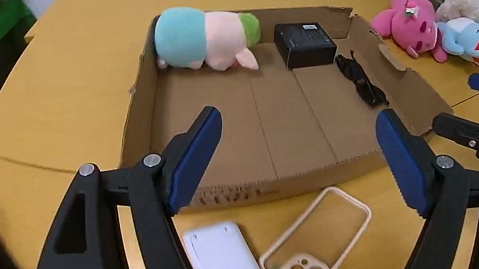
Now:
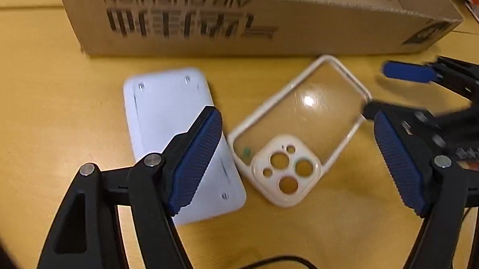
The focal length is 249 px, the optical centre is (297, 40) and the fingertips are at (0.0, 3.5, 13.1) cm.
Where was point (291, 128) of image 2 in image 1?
[305, 247]
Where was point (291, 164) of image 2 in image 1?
out of view
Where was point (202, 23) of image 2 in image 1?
[226, 197]
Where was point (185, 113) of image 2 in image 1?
[227, 250]
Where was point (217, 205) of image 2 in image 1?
out of view
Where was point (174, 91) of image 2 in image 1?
[218, 237]
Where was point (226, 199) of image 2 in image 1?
out of view
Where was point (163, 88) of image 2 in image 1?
[210, 237]
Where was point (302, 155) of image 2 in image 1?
[313, 264]
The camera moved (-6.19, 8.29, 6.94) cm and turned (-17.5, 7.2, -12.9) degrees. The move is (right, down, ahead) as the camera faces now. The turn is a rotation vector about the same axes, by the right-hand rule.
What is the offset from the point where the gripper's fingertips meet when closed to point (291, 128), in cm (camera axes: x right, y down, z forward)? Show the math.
In image 1: (305, 247)
Lens distortion: too large to triangulate
Depth by eye ≈ 20.1 cm
Right of the camera ≈ -0.5 cm
Down from the camera ≈ 7.5 cm
Offset = (right, down, depth) - fingertips = (-0.5, 7.5, 20.1) - (0.0, 3.5, 13.1) = (-0.5, 4.0, 7.0) cm
Between the fingers? no
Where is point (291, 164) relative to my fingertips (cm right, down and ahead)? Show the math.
In image 1: out of view, so can't triangulate
Depth by eye ≈ 17.3 cm
Right of the camera ≈ -0.4 cm
Down from the camera ≈ 9.5 cm
Offset = (right, down, depth) - fingertips = (-0.4, 9.5, 17.3) - (0.0, 3.5, 13.1) = (-0.4, 6.0, 4.2) cm
Between the fingers? no
